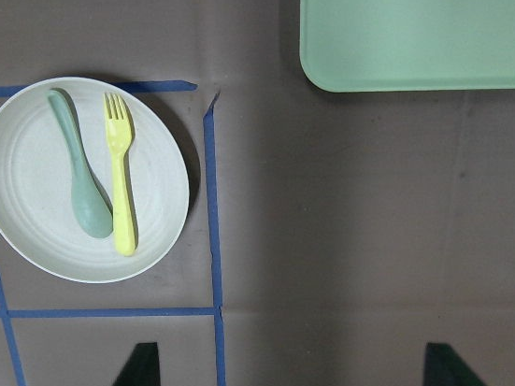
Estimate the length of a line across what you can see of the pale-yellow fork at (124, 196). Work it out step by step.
Real span ≈ 15.6 cm
Endpoints: (116, 94), (129, 255)
Span in the image = √((129 − 116)² + (255 − 94)²) = 162 px
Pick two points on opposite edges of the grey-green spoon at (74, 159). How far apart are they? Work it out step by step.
Real span ≈ 15.0 cm
Endpoints: (51, 89), (101, 239)
Span in the image = √((101 − 51)² + (239 − 89)²) = 158 px
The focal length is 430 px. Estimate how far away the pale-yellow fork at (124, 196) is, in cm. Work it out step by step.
Distance from the camera = focal length × real span / span in the image = 430 × 15.6 / 162 = 41.4 cm
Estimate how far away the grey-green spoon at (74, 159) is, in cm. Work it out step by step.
Distance from the camera = focal length × real span / span in the image = 430 × 15.0 / 158 = 40.8 cm
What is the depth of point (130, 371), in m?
0.127
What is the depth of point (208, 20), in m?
0.380
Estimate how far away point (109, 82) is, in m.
0.401
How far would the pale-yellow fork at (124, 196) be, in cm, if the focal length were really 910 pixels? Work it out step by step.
Distance from the camera = focal length × real span / span in the image = 910 × 15.6 / 162 = 87.6 cm
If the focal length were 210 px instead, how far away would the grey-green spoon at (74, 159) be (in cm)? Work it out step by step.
Distance from the camera = focal length × real span / span in the image = 210 × 15.0 / 158 = 19.9 cm
